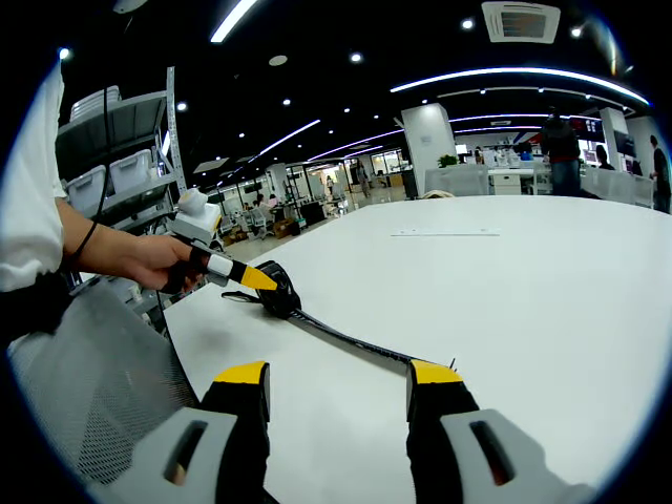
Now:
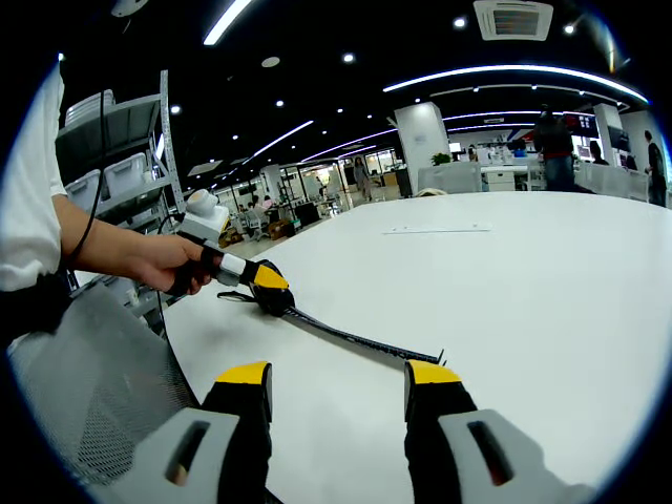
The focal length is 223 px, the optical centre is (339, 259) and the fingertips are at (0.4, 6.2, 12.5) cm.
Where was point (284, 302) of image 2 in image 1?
[289, 304]
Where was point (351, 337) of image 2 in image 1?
[360, 343]
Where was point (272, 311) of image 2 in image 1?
[277, 312]
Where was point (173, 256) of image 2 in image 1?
[164, 257]
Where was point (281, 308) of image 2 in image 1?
[287, 310]
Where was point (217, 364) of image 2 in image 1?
[219, 364]
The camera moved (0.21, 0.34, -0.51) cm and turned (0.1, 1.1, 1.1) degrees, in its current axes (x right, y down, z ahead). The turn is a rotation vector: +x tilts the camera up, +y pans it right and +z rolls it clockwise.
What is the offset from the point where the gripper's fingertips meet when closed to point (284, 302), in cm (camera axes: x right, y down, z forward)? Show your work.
In image 1: (289, 304)
Lens distortion: small
With the camera's turn undone = (289, 304) rotated by (-0.1, -1.1, -1.1) degrees = (285, 306)
Parallax in y = 306 - 302 = 4 px, too small to triangulate
Estimated depth ~ 33.8 cm
Right of the camera ~ -8.6 cm
Down from the camera ~ 6.8 cm
From the fingertips = (right, down, depth) - fingertips = (-8.6, 6.8, 33.8) - (0.4, 6.2, 12.5) = (-9.0, 0.6, 21.3) cm
Between the fingers? no
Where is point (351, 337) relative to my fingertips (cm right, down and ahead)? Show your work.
In image 1: (360, 343)
Lens distortion: small
With the camera's turn undone = (360, 343) rotated by (-0.1, -1.1, -1.1) degrees = (357, 343)
Parallax in x = 357 - 351 = 6 px, too small to triangulate
Estimated depth ~ 23.8 cm
Right of the camera ~ 1.4 cm
Down from the camera ~ 8.7 cm
From the fingertips = (right, down, depth) - fingertips = (1.4, 8.7, 23.8) - (0.4, 6.2, 12.5) = (1.0, 2.5, 11.3) cm
Between the fingers? no
